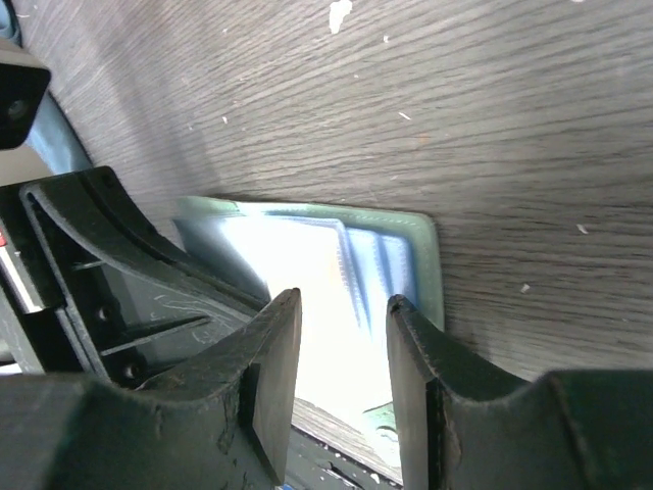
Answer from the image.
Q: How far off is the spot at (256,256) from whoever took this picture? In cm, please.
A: 21.1
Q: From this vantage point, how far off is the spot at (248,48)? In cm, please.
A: 16.9
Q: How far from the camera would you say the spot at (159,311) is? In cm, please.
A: 20.3
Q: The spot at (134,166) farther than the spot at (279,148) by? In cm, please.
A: 12.1
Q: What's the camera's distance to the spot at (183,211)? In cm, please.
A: 26.5
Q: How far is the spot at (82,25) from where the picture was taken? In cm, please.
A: 28.0
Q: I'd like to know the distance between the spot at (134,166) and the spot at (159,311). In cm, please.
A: 13.6
